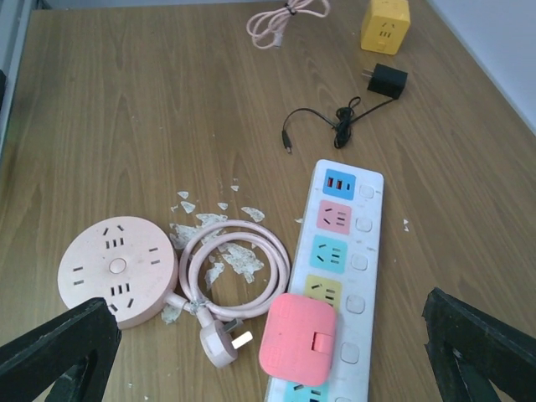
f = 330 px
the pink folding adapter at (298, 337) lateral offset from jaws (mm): 23 to the right
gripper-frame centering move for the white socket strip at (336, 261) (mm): 64 to the right / 118 down
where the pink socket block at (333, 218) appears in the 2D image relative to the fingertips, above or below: above
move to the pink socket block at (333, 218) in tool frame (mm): 66 to the right / 92 down / 225 forward
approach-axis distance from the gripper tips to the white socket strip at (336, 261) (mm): 186
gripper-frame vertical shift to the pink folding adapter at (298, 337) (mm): 140 down
